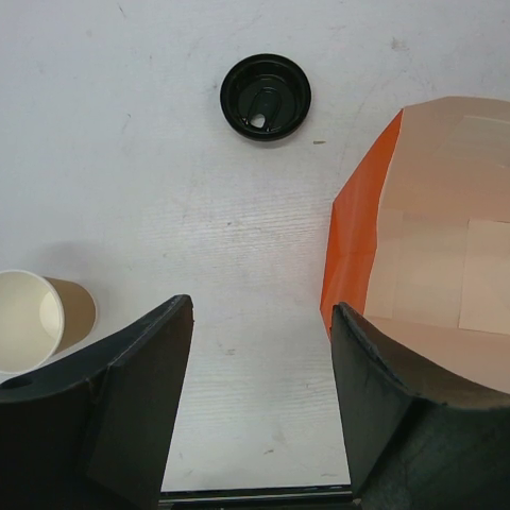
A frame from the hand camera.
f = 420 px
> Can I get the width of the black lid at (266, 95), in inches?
3.5 in
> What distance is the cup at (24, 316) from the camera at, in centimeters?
41.2 cm
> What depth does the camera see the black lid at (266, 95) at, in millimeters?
426 mm
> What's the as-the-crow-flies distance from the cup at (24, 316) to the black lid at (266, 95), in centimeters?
32.8 cm
